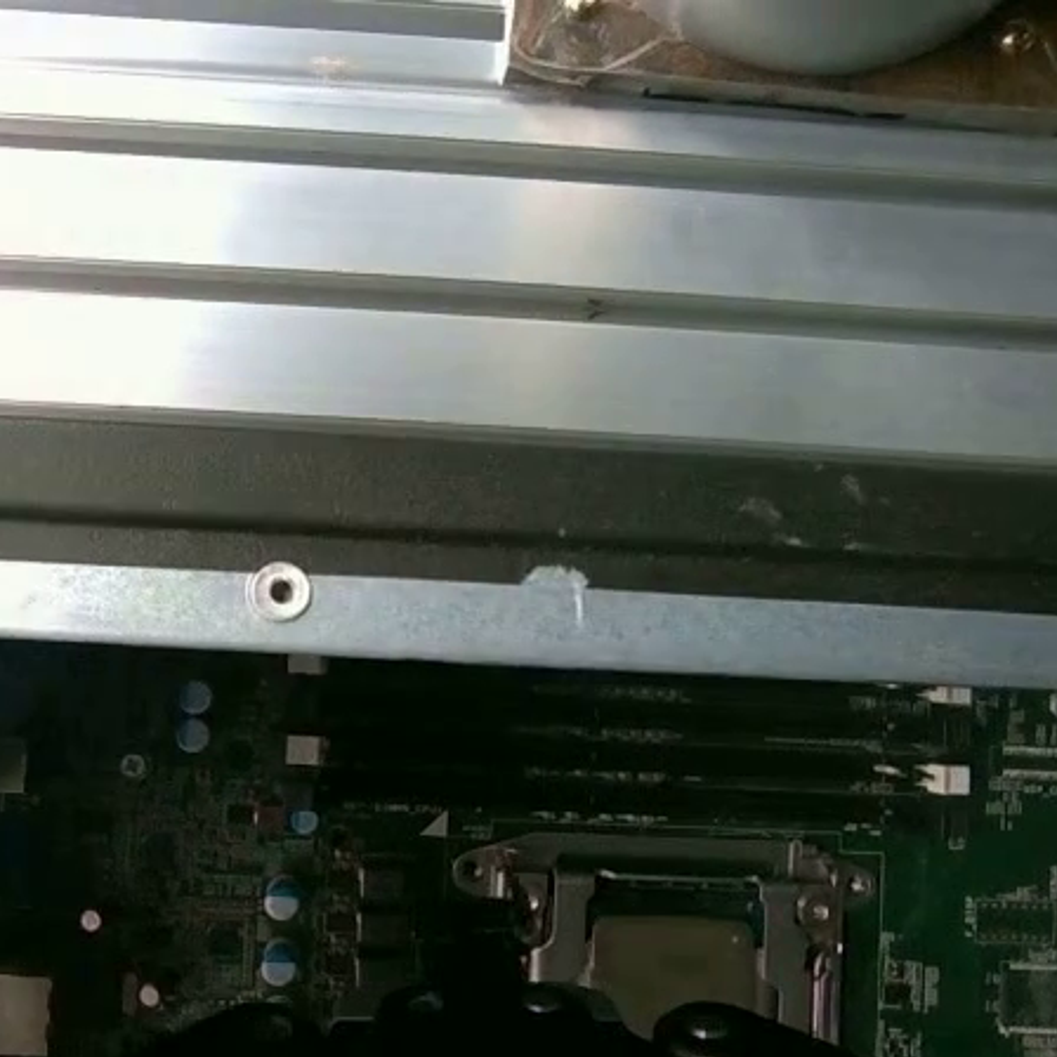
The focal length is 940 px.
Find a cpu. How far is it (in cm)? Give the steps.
Pixel: (668, 952)
Edge pixels: (586, 975), (758, 975)
Size in the image = 758 - 586 = 172 px
Actual size ≈ 4.1 cm
Depth = focal length × actual size / size in the image = 940 × 4.1 / 172 = 22.4 cm
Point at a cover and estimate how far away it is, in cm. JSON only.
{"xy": [557, 878], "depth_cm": 21.8}
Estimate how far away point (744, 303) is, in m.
0.258
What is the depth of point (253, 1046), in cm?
10.2
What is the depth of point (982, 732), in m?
0.230
